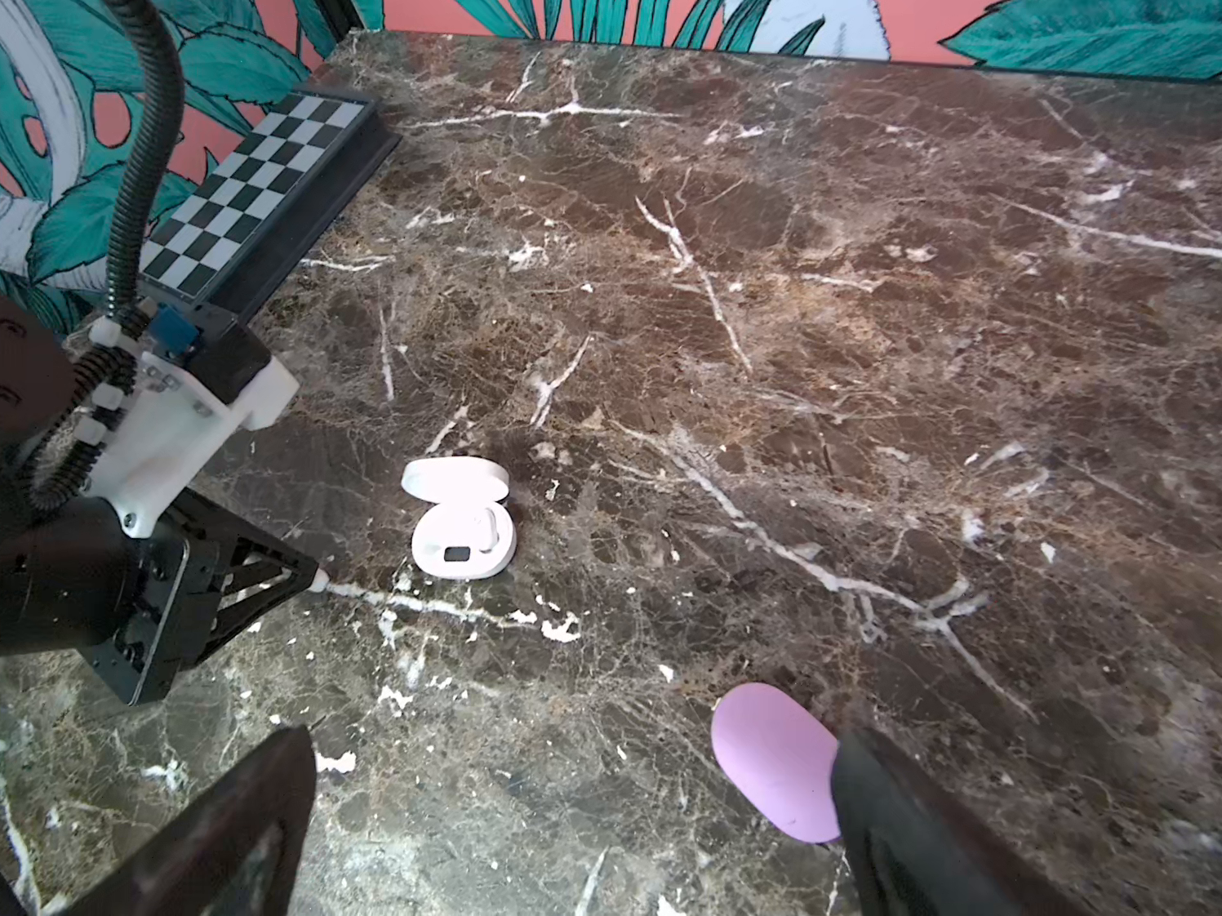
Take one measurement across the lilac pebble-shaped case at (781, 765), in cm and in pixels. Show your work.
Real size ≈ 4.1 cm
Edges: (748, 799), (822, 725)
Size in the image = √((822 − 748)² + (799 − 725)²) = 105 px
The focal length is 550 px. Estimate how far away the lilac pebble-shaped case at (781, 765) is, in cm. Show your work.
Depth = focal length × real size / size in the image = 550 × 4.1 / 105 = 21.5 cm
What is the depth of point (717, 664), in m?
0.26
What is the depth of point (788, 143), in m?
0.41
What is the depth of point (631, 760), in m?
0.26
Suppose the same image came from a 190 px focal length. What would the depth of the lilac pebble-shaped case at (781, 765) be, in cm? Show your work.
Depth = focal length × real size / size in the image = 190 × 4.1 / 105 = 7.4 cm
